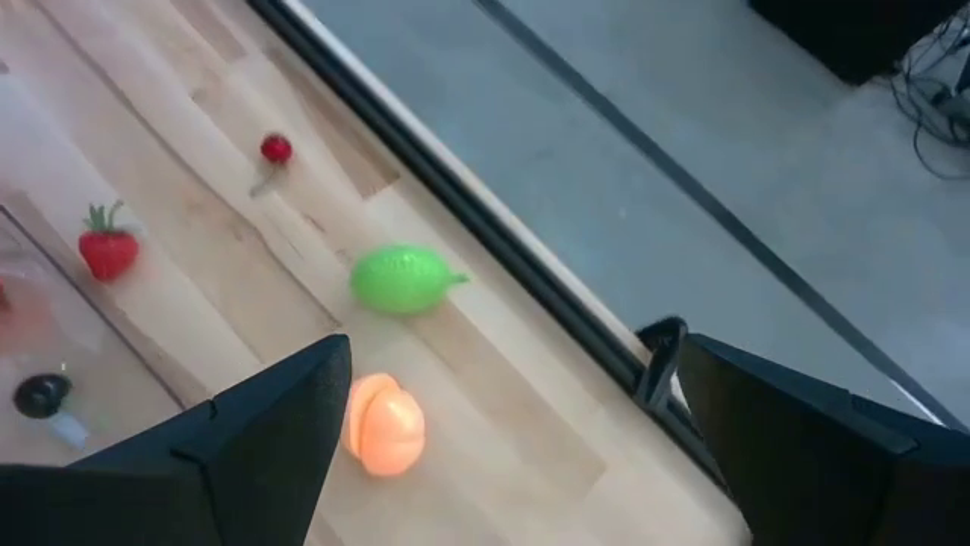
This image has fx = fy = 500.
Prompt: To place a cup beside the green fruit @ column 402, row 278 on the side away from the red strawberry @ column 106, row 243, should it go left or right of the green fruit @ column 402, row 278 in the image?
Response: right

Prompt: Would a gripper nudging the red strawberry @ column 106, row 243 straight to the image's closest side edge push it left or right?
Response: left

